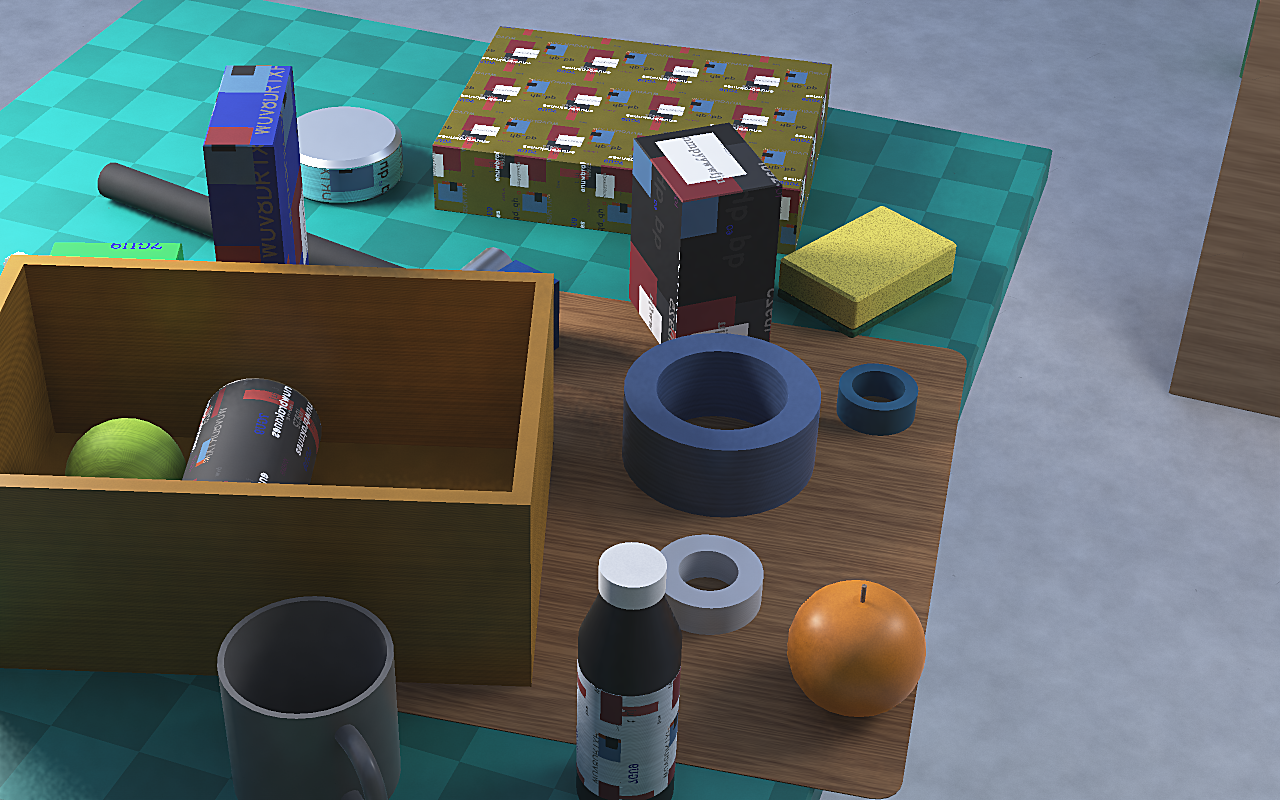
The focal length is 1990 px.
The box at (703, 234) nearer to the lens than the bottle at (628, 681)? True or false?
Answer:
false
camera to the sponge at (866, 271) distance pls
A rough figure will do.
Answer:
approximately 1.3 m
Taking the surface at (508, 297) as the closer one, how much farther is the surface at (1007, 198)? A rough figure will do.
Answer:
approximately 0.3 m
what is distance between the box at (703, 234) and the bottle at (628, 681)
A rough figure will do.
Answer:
approximately 0.4 m
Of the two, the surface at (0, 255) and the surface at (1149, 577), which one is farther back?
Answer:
the surface at (1149, 577)
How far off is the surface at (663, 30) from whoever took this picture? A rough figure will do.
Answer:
approximately 3.2 m
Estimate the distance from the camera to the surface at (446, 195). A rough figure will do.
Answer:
approximately 1.4 m
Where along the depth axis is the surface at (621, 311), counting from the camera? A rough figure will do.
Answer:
approximately 1.3 m
